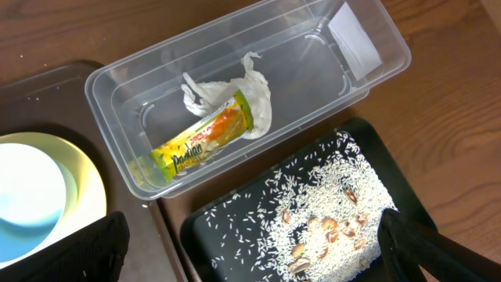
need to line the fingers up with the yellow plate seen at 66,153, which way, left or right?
Left.
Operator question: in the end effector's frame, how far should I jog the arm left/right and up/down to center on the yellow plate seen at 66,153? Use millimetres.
215 mm left; 67 mm down.
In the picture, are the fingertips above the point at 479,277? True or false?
True.
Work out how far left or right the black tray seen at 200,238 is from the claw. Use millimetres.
60 mm left.
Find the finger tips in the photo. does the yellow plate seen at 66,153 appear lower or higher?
Higher.
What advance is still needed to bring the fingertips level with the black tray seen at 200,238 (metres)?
About 0.164 m.
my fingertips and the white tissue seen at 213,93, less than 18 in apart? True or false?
True.
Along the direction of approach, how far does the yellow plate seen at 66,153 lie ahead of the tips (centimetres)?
About 19.0 cm.
